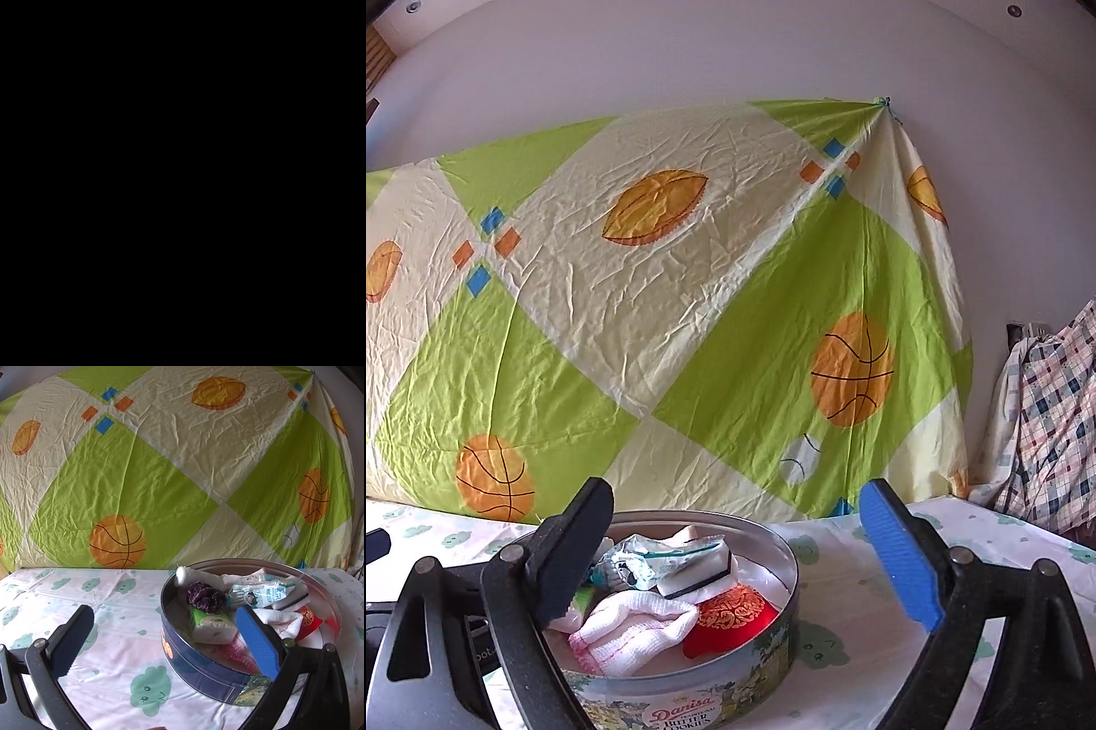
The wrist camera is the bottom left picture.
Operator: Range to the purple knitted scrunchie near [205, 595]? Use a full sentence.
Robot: The range from the camera to the purple knitted scrunchie near [205, 595] is 0.202 m.
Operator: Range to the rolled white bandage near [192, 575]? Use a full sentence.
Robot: The range from the camera to the rolled white bandage near [192, 575] is 0.260 m.
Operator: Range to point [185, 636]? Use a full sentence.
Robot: The range from the camera to point [185, 636] is 0.191 m.
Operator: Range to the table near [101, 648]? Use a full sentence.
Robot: The range from the camera to the table near [101, 648] is 0.186 m.
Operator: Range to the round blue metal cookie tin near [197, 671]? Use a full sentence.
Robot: The range from the camera to the round blue metal cookie tin near [197, 671] is 0.125 m.
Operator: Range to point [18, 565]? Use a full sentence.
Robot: The range from the camera to point [18, 565] is 0.410 m.
